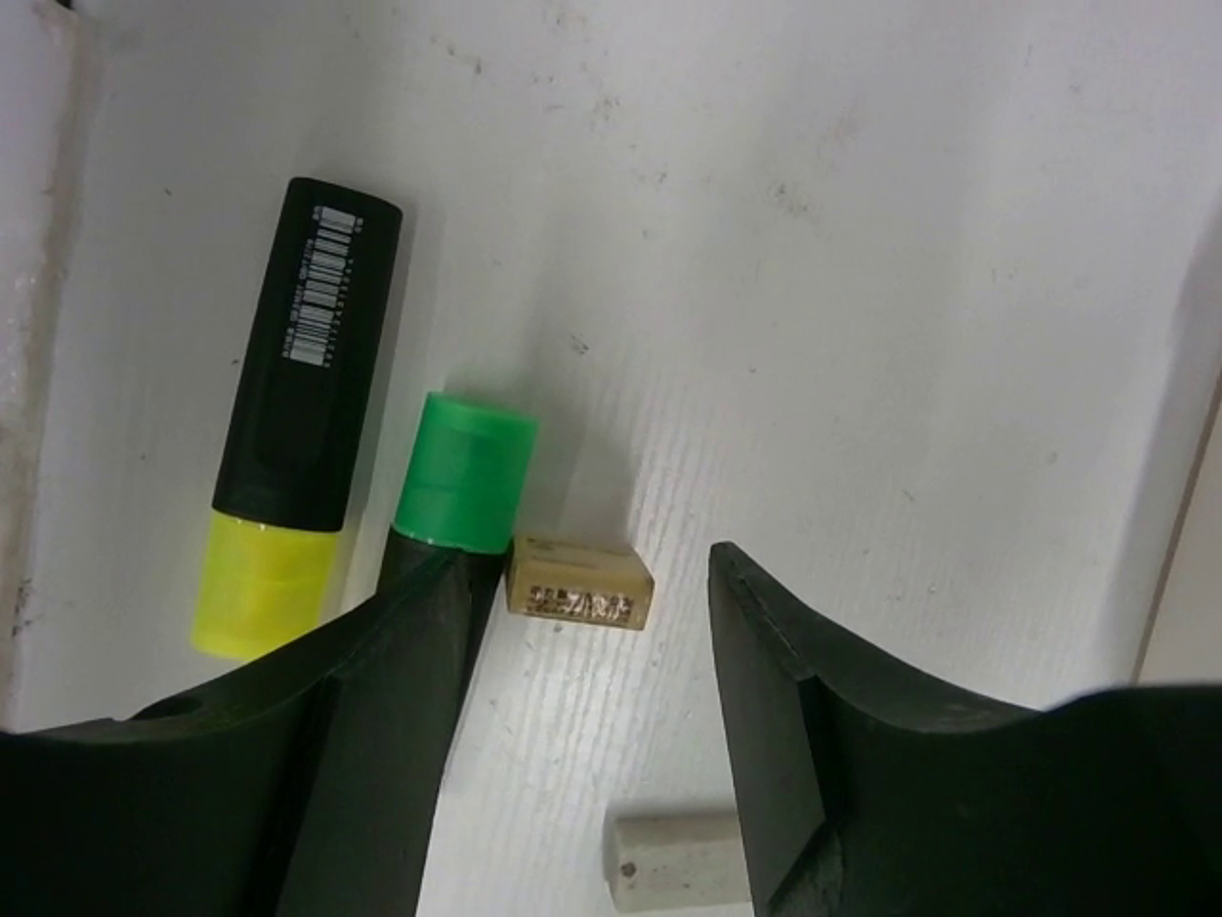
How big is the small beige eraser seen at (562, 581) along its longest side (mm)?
32
